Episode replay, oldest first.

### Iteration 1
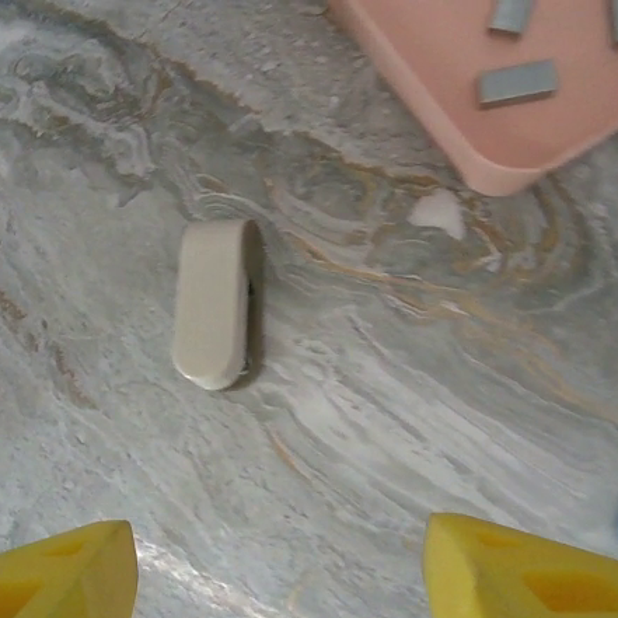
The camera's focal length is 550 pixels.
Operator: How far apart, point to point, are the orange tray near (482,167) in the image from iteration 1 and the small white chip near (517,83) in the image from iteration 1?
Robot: 6 cm.

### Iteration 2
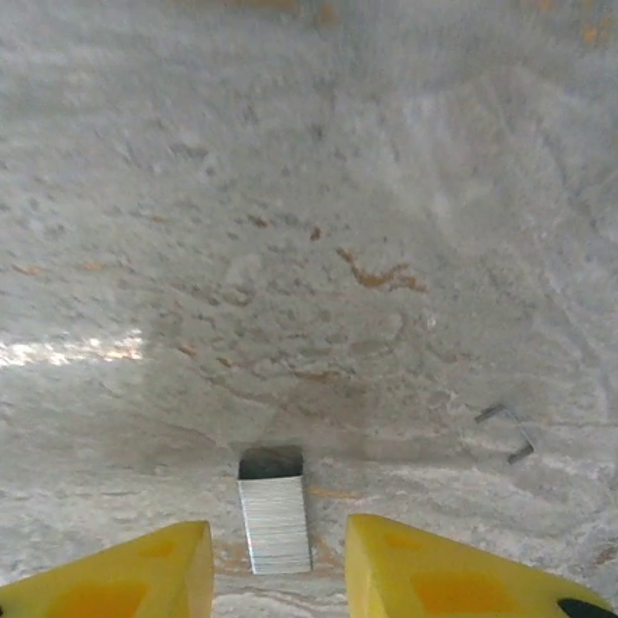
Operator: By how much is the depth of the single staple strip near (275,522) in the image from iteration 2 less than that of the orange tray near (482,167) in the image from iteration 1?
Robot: 6 cm.
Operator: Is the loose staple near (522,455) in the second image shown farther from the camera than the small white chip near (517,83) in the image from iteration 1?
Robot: Nope.
